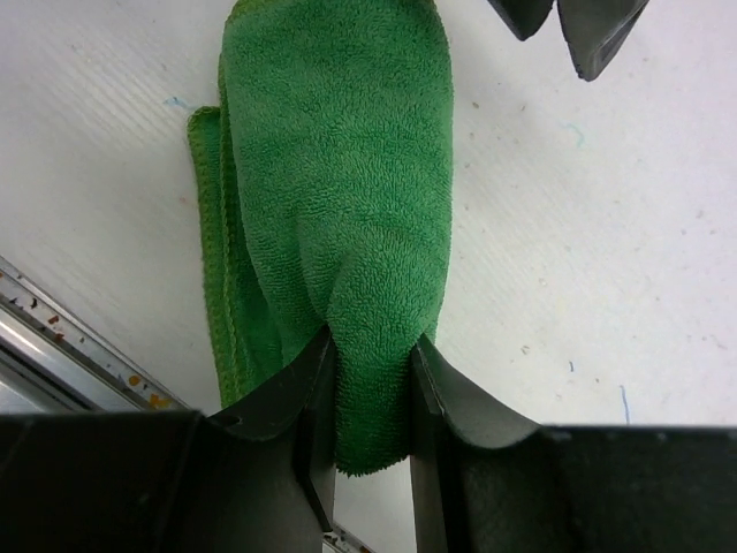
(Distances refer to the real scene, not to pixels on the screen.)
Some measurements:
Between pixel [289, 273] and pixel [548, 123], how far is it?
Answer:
Roughly 17.9 centimeters.
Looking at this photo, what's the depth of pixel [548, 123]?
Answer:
Roughly 24.0 centimeters.
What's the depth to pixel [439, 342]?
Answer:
Roughly 20.6 centimeters.
